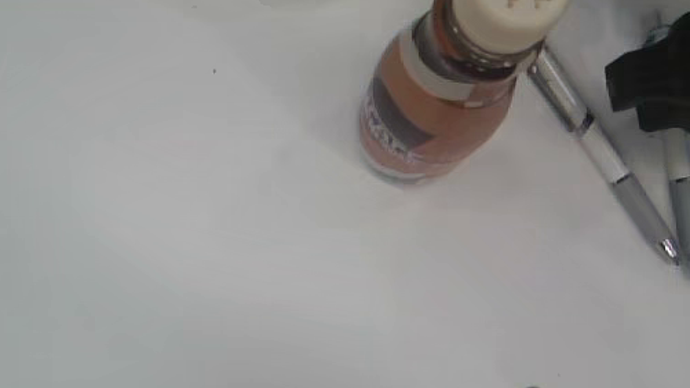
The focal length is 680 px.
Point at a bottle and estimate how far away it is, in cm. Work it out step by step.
Position in the image: (437, 101)
Edges: (404, 30), (514, 90)
Size in pixels = √((514 - 404)² + (90 - 30)²) = 125 px
Actual size ≈ 4.6 cm
Distance from the camera = focal length · actual size / size in pixels = 680 · 4.6 / 125 = 25.0 cm
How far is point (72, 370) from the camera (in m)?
0.331
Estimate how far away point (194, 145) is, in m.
0.343
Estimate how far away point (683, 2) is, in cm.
37.7
